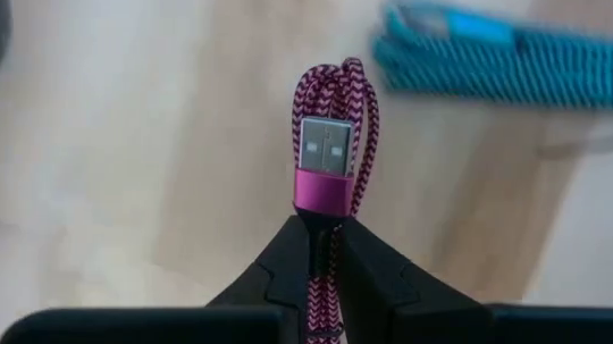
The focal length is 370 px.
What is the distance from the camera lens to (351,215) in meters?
0.105

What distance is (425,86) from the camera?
0.107 meters

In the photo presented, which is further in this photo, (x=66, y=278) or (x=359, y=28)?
(x=66, y=278)

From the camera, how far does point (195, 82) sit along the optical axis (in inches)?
4.99

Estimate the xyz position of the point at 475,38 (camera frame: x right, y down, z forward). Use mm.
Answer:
(44, -35, 98)

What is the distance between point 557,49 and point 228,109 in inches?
3.82

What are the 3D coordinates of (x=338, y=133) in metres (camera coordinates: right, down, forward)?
(0.008, -0.010, 0.096)

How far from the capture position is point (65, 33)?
0.130 metres

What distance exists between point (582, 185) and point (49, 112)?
185 mm

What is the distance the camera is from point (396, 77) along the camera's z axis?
0.353 ft

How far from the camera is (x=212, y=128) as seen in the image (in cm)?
12.8

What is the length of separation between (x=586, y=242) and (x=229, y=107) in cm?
12.2

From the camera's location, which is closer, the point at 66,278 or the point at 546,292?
the point at 546,292

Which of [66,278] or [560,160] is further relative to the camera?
[66,278]

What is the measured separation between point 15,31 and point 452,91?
0.515 feet

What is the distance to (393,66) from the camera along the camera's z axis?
0.106 meters

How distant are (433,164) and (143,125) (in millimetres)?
101

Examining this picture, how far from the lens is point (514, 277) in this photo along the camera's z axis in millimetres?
121

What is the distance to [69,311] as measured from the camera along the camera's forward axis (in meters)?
0.035

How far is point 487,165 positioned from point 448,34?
0.144 feet

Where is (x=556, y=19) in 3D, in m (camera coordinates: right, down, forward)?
(0.074, -0.045, 0.112)
